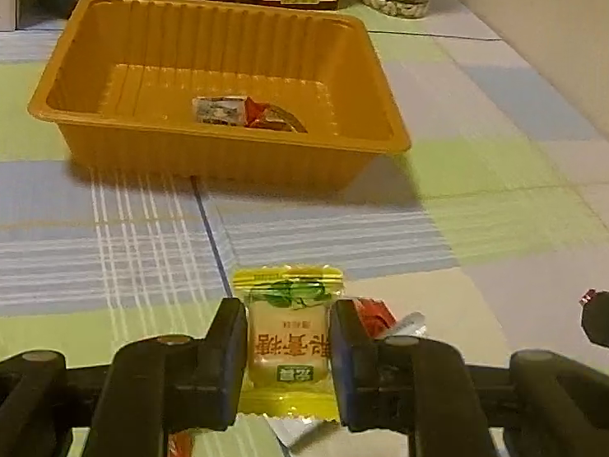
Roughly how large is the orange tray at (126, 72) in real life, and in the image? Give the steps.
Real size ≈ 27.3 cm
Edges: (43, 75), (395, 106)
Size in the image = √((395 - 43)² + (106 - 75)²) = 353 px
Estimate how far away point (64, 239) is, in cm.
39.6
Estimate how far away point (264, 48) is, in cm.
59.1
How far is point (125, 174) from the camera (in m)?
0.46
